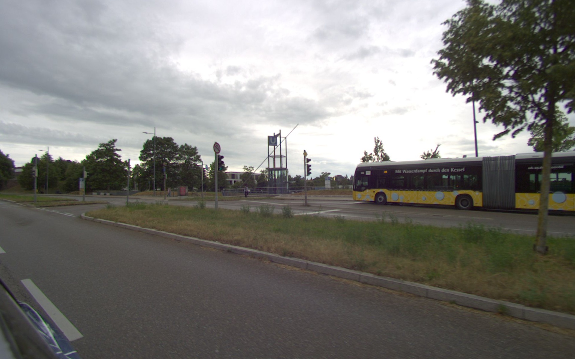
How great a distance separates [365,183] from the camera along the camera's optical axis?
24511 millimetres

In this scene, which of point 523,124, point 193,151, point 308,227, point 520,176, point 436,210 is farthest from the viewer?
point 193,151

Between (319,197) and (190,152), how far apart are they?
1879 inches

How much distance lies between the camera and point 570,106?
14.4ft

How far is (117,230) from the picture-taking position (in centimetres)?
1042

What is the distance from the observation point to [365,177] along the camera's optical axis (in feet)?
79.9

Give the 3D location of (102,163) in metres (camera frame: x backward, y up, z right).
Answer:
(-59.74, 2.89, -36.10)

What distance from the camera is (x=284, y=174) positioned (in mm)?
52975

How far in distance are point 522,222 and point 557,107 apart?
34.0 feet

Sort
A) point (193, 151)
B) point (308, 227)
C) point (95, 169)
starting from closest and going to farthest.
1. point (308, 227)
2. point (95, 169)
3. point (193, 151)

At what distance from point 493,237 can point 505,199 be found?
540 inches

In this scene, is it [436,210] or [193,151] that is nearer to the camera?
[436,210]

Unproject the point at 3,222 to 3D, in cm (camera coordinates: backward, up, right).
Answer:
(-1389, -198, -1300)

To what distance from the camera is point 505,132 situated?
18.9ft

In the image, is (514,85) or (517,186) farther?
(517,186)

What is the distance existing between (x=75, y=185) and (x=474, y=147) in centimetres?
7565

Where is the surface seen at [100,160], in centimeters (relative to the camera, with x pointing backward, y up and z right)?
(-5986, 346, -3665)

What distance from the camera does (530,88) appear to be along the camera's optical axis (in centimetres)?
485

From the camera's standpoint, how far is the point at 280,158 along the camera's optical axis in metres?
52.8

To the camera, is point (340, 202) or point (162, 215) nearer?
point (162, 215)

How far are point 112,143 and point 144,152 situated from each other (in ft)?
35.8

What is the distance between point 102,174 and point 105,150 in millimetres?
5346

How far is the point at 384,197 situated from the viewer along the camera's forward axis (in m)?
23.2
